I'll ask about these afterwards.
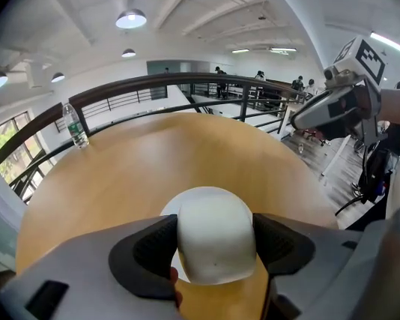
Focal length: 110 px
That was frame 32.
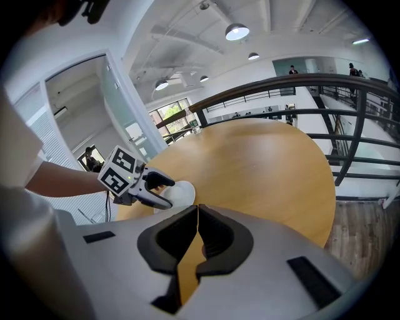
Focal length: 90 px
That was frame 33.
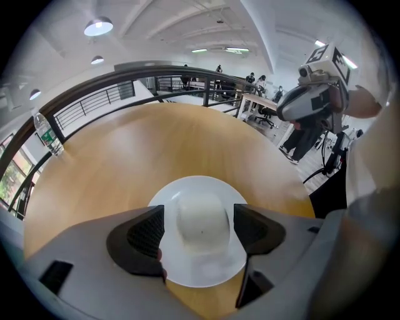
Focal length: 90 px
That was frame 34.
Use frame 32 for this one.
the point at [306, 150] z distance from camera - 161 cm
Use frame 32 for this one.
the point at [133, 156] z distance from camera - 32 cm
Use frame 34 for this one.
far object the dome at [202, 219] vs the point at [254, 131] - the point at [254, 131]
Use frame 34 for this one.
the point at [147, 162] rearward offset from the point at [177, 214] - 6 cm
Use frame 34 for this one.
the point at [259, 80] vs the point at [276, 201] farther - the point at [259, 80]
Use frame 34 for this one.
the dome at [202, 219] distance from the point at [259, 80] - 334 cm
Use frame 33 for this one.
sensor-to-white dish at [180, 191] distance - 30 cm
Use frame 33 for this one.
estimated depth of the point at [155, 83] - 287 cm
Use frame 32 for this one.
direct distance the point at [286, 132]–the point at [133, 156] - 273 cm
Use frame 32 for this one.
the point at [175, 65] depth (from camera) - 478 cm
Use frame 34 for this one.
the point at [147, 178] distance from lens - 16 cm
